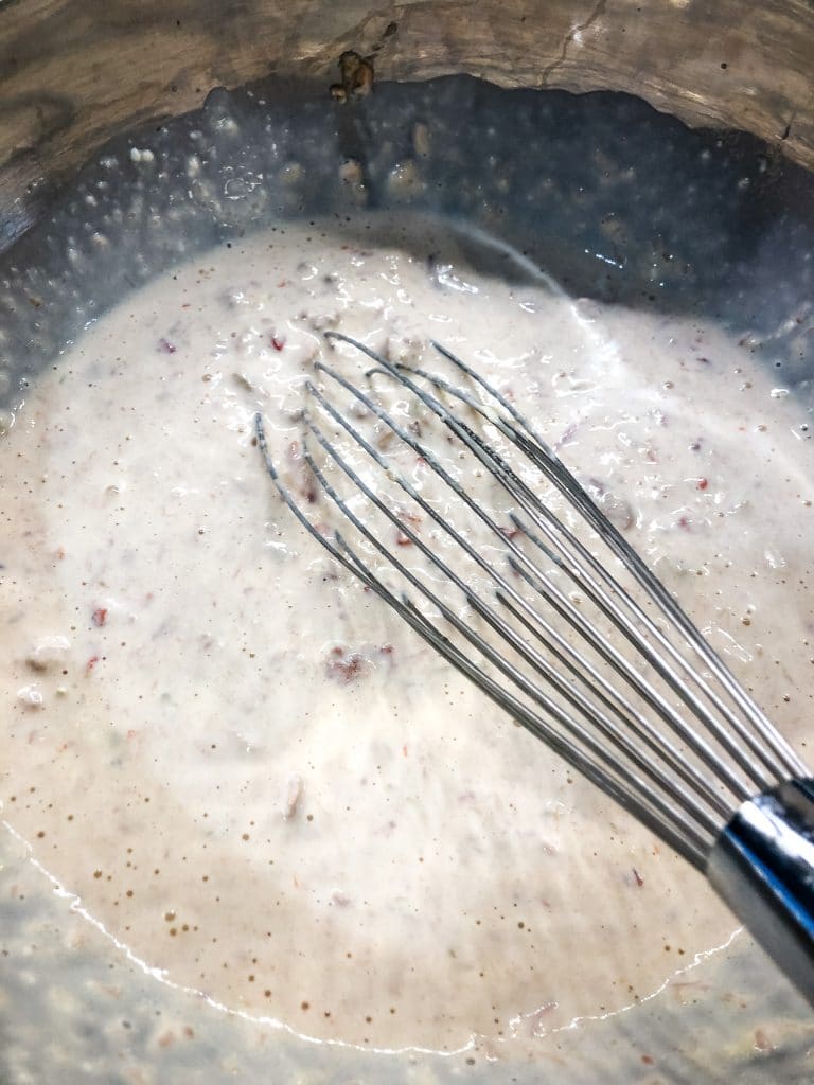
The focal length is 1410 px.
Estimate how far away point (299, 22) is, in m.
0.336
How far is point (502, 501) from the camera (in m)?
0.323
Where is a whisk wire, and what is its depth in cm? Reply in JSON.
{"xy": [538, 636], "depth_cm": 30.9}
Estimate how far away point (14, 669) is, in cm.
30.4
